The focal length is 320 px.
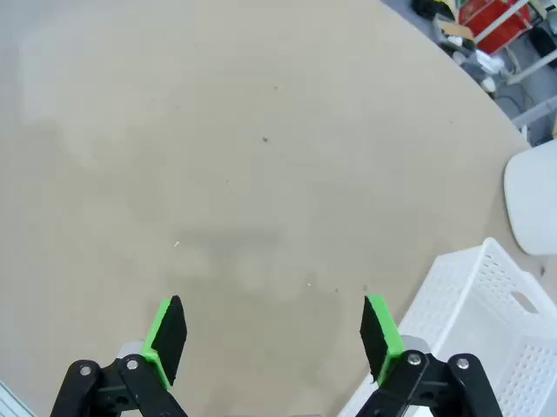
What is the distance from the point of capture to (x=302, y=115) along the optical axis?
0.274 meters

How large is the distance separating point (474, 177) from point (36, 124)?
1.492 ft

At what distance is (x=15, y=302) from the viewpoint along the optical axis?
206mm

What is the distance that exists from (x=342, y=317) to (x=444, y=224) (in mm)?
139

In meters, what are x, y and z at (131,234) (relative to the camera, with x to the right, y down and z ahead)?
(-0.117, 0.014, 0.236)

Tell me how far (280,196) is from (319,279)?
7.6 cm

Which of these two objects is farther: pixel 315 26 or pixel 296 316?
pixel 315 26

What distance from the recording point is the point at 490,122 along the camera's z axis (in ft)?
1.057

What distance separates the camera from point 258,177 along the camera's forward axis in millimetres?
260

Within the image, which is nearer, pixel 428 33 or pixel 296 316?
pixel 296 316

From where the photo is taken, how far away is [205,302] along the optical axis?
0.239 m

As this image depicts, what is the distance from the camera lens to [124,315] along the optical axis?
0.226 metres

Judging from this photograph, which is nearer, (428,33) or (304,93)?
(304,93)

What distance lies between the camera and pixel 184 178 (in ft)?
0.817

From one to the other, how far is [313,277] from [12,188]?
0.944 feet

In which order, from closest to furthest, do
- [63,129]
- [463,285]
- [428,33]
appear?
[463,285] < [63,129] < [428,33]

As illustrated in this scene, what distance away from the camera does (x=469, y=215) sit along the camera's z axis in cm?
29.5

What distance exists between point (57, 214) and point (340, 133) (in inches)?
10.33

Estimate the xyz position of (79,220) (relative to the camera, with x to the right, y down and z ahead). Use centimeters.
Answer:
(-16.5, 0.2, 22.8)

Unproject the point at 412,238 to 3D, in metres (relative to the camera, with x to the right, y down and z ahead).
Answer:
(0.125, 0.020, 0.278)

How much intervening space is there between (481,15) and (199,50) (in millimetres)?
1962

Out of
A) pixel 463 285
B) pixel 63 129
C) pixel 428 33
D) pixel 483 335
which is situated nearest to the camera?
pixel 463 285

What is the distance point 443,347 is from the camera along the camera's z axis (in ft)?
0.883
